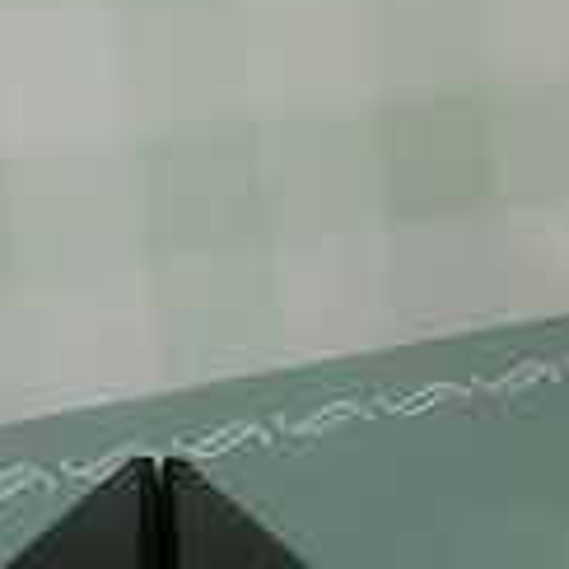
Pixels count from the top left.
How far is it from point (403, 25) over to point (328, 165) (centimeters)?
4.9 cm

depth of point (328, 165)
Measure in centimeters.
35.0 cm

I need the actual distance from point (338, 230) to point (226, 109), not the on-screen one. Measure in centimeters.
5.2 cm

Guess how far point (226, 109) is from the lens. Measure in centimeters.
33.7 cm

